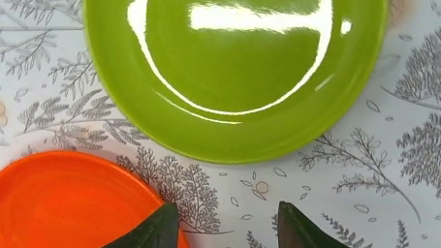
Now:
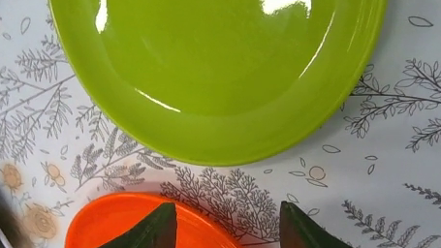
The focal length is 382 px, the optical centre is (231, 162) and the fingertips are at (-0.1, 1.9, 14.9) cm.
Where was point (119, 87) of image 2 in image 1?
[128, 65]
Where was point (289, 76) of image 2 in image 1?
[276, 107]
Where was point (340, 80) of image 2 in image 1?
[316, 126]
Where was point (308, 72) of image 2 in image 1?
[295, 110]
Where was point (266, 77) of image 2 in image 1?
[257, 102]
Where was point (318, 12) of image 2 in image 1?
[320, 70]
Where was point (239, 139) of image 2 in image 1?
[217, 142]
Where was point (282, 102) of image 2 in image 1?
[262, 126]
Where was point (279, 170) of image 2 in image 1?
[233, 176]
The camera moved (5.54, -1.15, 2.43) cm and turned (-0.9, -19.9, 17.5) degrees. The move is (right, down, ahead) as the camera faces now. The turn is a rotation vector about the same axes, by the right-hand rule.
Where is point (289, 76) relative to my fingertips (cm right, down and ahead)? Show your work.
Match in image 1: (276, 107)
Lens distortion: small
Without the rotation = (276, 107) rotated by (0.9, 19.9, -17.5) degrees = (398, 61)
Disparity in x = 398 - 289 = 109 px
Pixels from centre = 398 - 231 = 167 px
Depth = (focal length · move right - pixels from centre · move ahead) / disparity = (382 · 5.54 - 167 · 2.43) / 109 = (2116.28 - 405.81) / 109 = 1710.47 / 109 = 15.7 cm
Right of the camera = (x - centre x) · depth / focal length = (289 - 231) · 15.7 / 382 = 2.4 cm
Down from the camera = (y - centre y) · depth / focal length = (76 - 162) · 15.7 / 382 = -3.5 cm
Offset = (right, down, depth) - fingertips = (2.4, -3.5, 15.7) - (-0.1, 1.9, 14.9) = (2.5, -5.4, 0.8) cm
Between the fingers? no
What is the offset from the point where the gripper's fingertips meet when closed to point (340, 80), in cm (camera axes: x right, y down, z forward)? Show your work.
Match in image 1: (316, 126)
Lens distortion: small
Without the rotation = (316, 126) rotated by (0.9, 19.9, -17.5) degrees = (452, 64)
Disparity in x = 452 - 340 = 112 px
Pixels from centre = 452 - 231 = 221 px
Depth = (focal length · move right - pixels from centre · move ahead) / disparity = (382 · 5.54 - 221 · 2.43) / 112 = (2116.28 - 537.03) / 112 = 1579.25 / 112 = 14.1 cm
Right of the camera = (x - centre x) · depth / focal length = (340 - 231) · 14.1 / 382 = 4.0 cm
Down from the camera = (y - centre y) · depth / focal length = (80 - 162) · 14.1 / 382 = -3.0 cm
Offset = (right, down, depth) - fingertips = (4.0, -3.0, 14.1) - (-0.1, 1.9, 14.9) = (4.1, -4.9, -0.8) cm
Between the fingers? no
